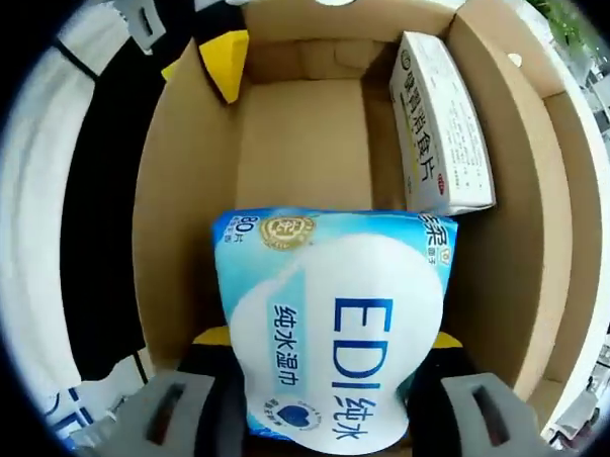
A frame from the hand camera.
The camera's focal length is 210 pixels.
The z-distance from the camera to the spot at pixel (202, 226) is 11 centimetres.
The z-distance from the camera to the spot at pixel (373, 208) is 14 centimetres.
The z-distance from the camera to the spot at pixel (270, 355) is 7 centimetres.
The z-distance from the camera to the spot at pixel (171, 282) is 8 centimetres.
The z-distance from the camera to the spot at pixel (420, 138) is 10 centimetres.
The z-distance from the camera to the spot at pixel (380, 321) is 6 centimetres.
